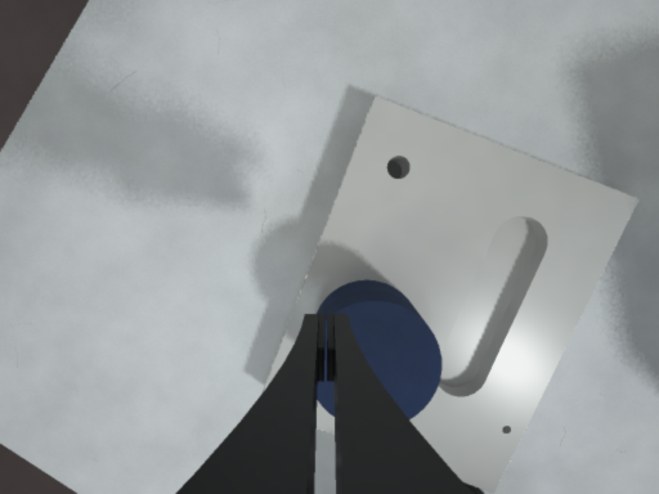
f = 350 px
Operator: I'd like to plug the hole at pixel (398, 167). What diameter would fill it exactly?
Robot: around 1.1 cm
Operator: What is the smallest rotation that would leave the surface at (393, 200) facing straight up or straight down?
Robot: around 0°
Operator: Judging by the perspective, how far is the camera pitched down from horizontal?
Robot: around 83°
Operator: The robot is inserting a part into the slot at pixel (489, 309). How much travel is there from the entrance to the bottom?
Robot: around 1.0 cm
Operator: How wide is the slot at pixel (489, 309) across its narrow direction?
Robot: around 2.6 cm
